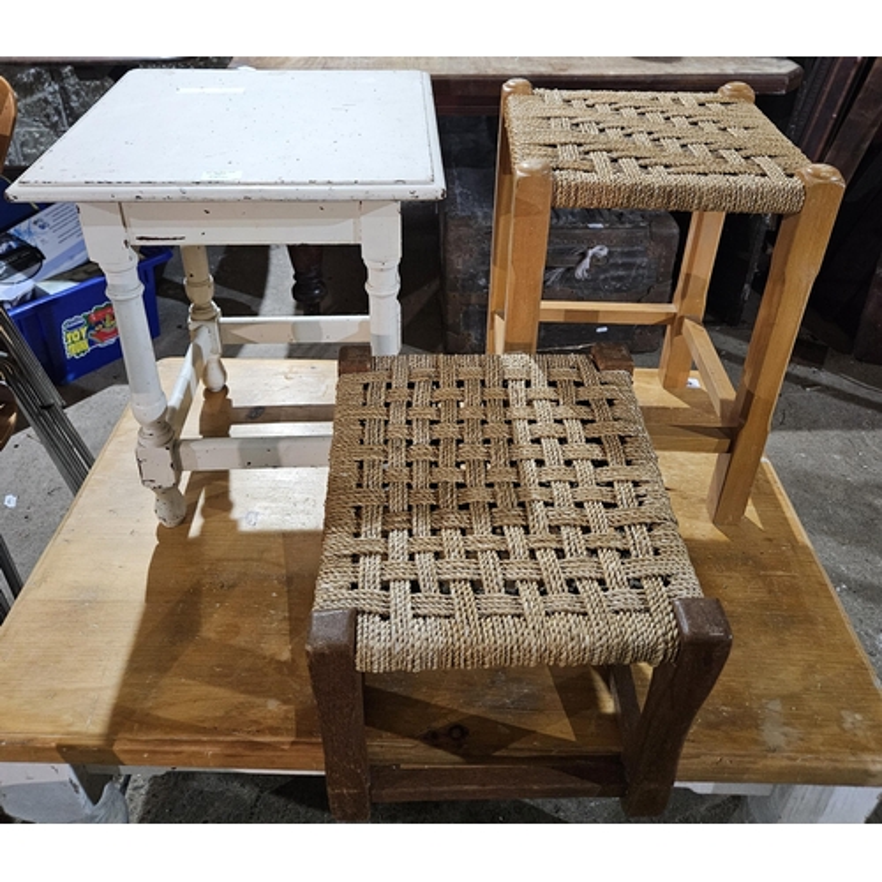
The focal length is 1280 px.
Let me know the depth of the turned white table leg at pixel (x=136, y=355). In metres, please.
1.36
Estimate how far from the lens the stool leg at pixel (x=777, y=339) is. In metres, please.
1.38
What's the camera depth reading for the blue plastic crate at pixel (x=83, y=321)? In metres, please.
2.06
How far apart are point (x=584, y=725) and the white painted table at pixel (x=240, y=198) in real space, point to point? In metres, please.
0.63
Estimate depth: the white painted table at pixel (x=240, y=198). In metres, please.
1.22
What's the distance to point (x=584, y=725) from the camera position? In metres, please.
1.31
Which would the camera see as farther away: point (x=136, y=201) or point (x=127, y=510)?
point (x=127, y=510)
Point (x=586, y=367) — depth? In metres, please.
1.32
